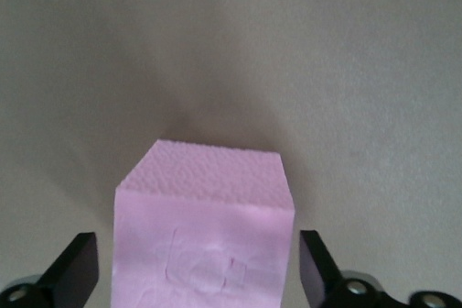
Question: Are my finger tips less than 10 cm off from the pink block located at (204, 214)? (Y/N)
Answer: Y

